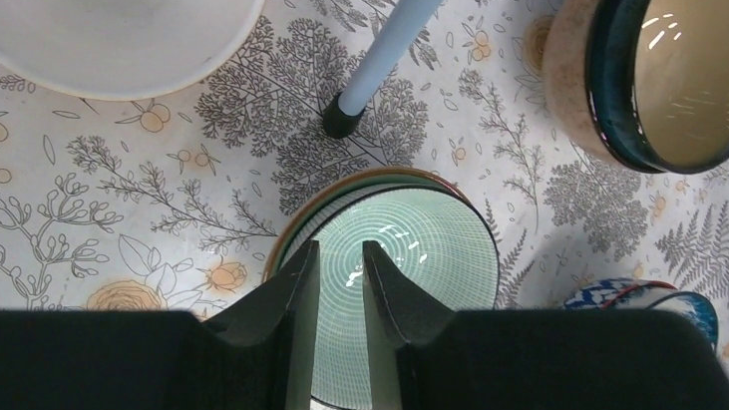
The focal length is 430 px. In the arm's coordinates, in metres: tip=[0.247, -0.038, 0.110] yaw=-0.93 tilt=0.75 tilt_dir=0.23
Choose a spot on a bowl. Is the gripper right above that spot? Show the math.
Bowl: pixel (113, 21)
Spot straight below the gripper: (320, 224)
Gap right in the image ~ -0.077 m
Gap up in the image ~ 0.084 m
Image right, in the arm's axes = (cos(yaw), sin(yaw)) = (cos(-0.93), sin(-0.93)) = (0.598, -0.802)
Image up, in the arm's axes = (-sin(yaw), cos(yaw)) = (0.802, 0.598)
Move = gap right * image right + gap up * image up = -0.077 * (0.598, -0.802) + 0.084 * (0.802, 0.598) = (0.021, 0.112) m
Target = tip + move = (0.247, -0.038) + (0.021, 0.112) = (0.268, 0.074) m
Distance to move = sqrt(0.021**2 + 0.112**2) = 0.114 m
Lined up (within 0.02 m)? 0.114 >= 0.02, so no
